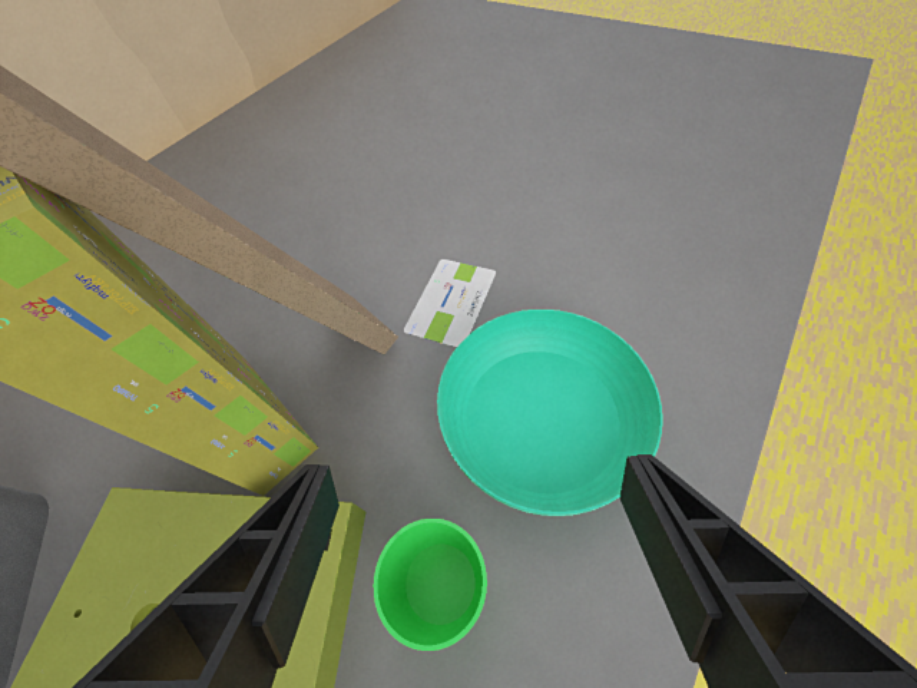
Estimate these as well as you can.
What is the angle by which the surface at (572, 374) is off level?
0 degrees
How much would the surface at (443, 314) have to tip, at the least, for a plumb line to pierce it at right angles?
0 degrees
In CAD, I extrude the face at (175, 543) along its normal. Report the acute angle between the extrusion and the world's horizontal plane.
90 degrees
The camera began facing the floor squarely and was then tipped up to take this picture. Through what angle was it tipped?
33 degrees
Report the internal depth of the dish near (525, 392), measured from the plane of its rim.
1.2 in
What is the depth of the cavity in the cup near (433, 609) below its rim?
1.7 in
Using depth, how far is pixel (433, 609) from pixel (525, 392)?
5.8 in
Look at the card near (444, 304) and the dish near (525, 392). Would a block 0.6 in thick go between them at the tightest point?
yes
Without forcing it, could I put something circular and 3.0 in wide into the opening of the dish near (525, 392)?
yes
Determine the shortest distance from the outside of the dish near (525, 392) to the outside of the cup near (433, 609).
1.0 in
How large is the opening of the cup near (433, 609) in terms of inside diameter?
2.0 in
